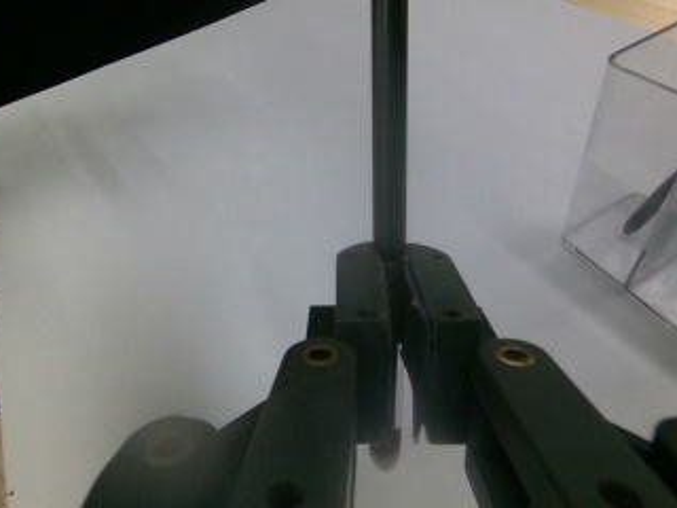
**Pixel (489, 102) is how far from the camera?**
It's about 0.325m away.

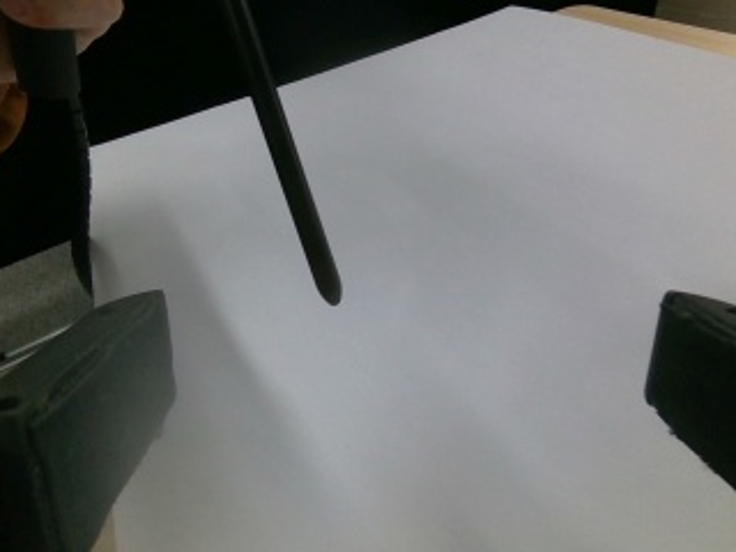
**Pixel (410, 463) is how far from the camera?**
It's about 0.191m away.

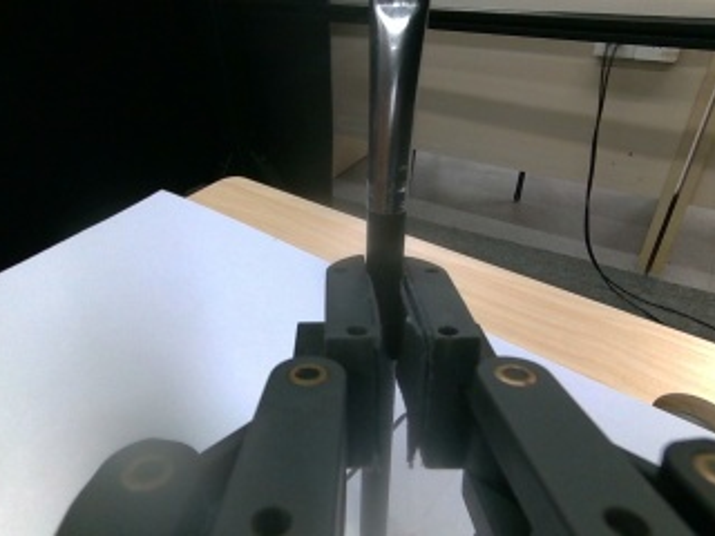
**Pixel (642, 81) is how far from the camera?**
It's about 1.148m away.

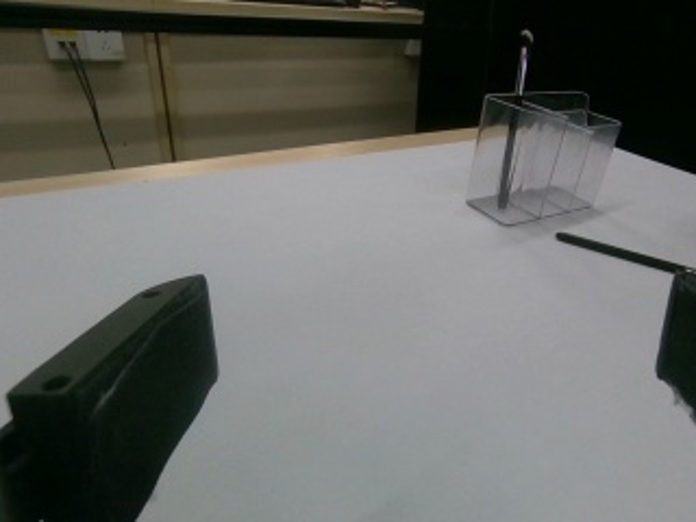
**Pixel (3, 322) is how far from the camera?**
It's about 0.268m away.

